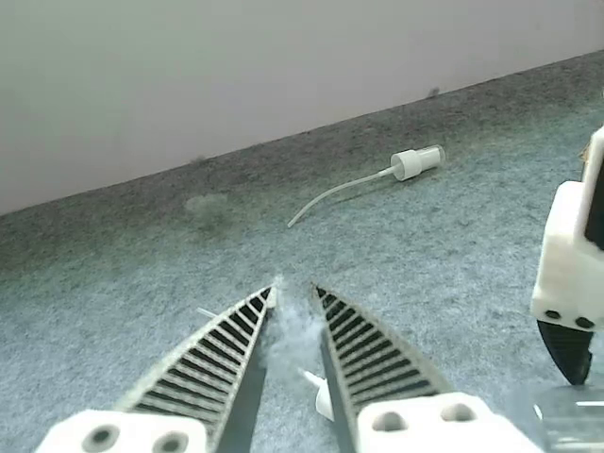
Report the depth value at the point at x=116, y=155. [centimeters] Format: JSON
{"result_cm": 44.6}
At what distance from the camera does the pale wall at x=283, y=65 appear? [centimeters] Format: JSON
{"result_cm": 42.5}
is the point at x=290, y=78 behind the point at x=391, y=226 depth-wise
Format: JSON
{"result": true}
